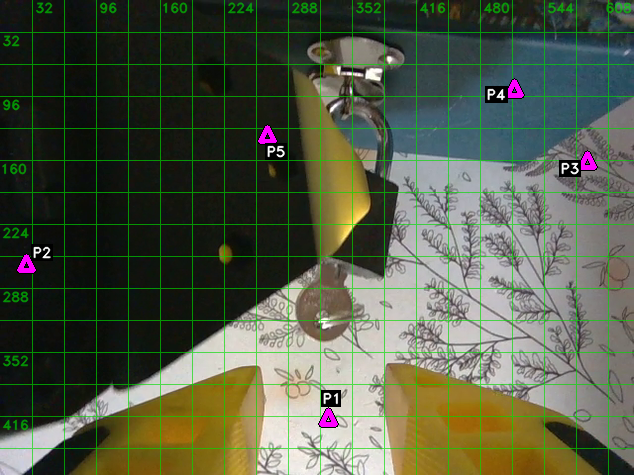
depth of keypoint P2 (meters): 0.048
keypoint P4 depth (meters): 0.103
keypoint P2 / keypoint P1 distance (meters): 0.116
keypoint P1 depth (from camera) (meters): 0.138
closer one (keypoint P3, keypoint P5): keypoint P5
